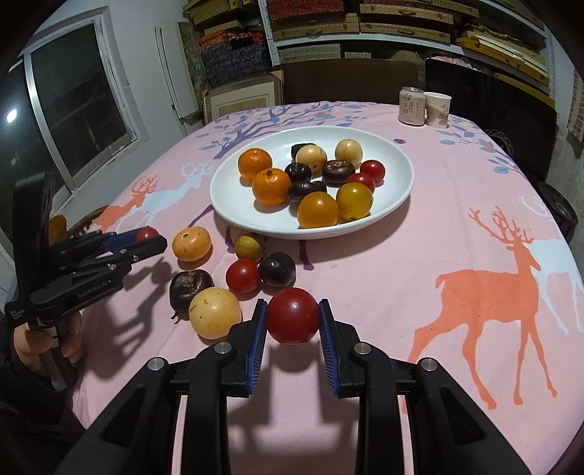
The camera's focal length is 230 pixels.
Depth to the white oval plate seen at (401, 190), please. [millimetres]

It's about 215 mm away.

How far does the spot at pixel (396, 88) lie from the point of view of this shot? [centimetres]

About 95.7 cm from the camera.

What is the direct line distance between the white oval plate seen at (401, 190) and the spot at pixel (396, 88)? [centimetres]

I'd say 123.6 cm.

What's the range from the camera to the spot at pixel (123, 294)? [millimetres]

Roughly 212 mm from the viewpoint.

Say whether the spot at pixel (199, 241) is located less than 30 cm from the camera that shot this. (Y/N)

Y.

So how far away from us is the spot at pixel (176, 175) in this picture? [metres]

Depth: 0.393 m.

